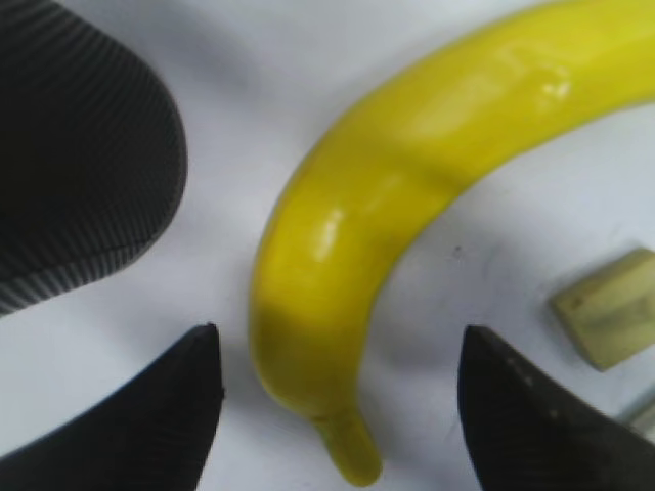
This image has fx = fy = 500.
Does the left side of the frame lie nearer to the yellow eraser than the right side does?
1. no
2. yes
1
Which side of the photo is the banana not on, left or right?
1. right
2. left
2
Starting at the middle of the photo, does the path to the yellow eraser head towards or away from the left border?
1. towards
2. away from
2
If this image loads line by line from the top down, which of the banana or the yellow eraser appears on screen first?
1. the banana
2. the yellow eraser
1
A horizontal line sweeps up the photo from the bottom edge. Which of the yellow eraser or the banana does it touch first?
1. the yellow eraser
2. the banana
1
